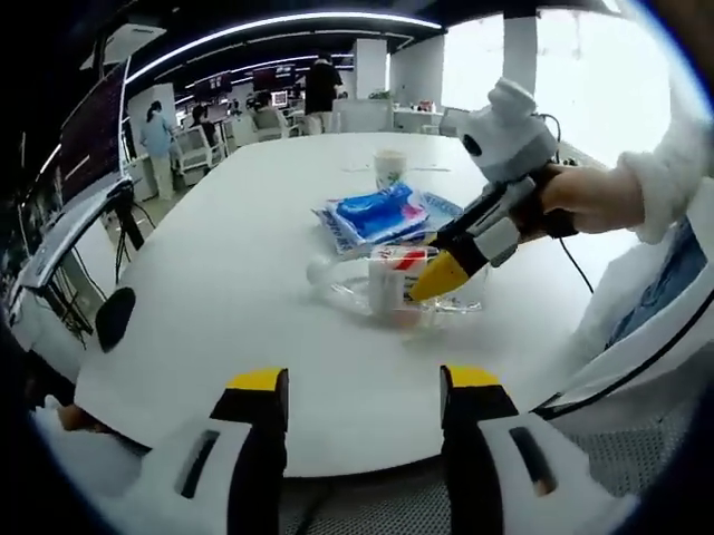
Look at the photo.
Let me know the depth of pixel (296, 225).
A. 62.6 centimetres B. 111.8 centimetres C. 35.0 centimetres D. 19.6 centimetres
C. 35.0 centimetres
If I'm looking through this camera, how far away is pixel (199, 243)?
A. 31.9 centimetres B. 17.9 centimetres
A. 31.9 centimetres
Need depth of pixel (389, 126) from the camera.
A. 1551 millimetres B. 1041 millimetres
A. 1551 millimetres
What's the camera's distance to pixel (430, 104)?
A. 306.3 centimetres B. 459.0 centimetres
A. 306.3 centimetres
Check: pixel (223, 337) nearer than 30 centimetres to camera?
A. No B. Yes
B. Yes
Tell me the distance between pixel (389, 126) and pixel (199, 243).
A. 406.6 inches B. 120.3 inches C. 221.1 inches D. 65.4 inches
D. 65.4 inches
